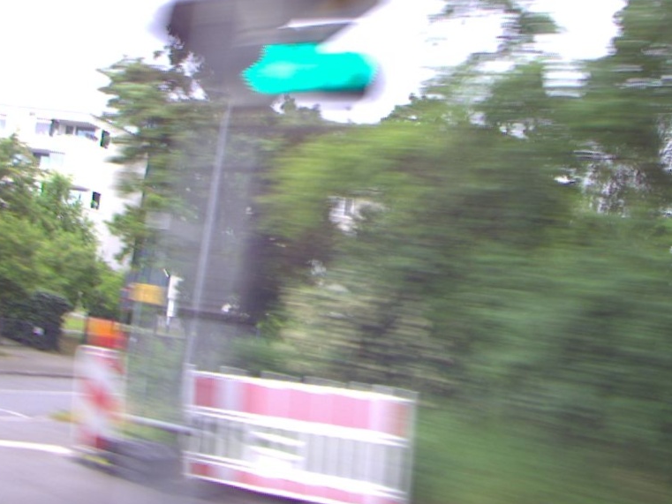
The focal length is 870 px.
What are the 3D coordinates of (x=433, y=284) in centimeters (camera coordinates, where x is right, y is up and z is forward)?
(127, -42, 1143)

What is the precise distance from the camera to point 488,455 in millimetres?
7236

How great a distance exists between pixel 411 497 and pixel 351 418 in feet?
2.83

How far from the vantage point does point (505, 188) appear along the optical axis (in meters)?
10.0

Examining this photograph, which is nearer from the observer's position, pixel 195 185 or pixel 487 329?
pixel 487 329

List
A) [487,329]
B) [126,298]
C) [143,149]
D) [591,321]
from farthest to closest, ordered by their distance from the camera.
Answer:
[126,298] > [143,149] > [487,329] > [591,321]

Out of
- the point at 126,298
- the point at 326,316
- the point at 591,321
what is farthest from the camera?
the point at 126,298

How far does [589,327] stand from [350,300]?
3785 mm

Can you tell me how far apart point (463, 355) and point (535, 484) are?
496 centimetres

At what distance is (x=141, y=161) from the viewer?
17.1m

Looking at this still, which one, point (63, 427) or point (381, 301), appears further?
point (63, 427)

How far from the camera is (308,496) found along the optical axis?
7.00 metres

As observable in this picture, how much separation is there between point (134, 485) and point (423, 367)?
4105 millimetres

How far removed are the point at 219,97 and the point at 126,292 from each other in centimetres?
2779

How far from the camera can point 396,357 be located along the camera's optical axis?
413 inches

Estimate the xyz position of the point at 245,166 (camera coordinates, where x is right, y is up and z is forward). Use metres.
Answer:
(-0.33, 0.29, 3.23)

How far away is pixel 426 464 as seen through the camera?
280 inches

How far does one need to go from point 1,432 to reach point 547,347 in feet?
27.5

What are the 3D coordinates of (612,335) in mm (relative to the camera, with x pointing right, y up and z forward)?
(2224, -648, 6987)

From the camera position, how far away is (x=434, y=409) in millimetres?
8513

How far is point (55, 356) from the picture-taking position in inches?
1231

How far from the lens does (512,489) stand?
6.88 metres

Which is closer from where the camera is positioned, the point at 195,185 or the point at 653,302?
the point at 653,302
